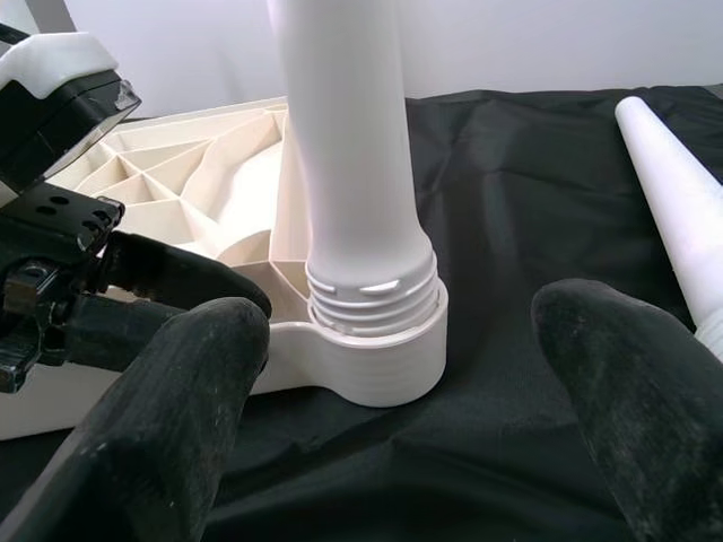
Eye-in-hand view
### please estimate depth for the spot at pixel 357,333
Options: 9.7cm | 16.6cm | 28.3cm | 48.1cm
16.6cm

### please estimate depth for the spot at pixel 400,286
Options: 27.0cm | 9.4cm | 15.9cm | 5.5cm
15.9cm

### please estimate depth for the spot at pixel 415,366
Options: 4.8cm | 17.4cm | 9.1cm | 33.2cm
17.4cm

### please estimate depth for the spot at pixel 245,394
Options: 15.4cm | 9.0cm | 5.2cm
9.0cm

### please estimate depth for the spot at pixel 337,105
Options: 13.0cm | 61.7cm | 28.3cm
13.0cm

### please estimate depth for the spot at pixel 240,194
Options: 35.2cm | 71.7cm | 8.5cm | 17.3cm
35.2cm

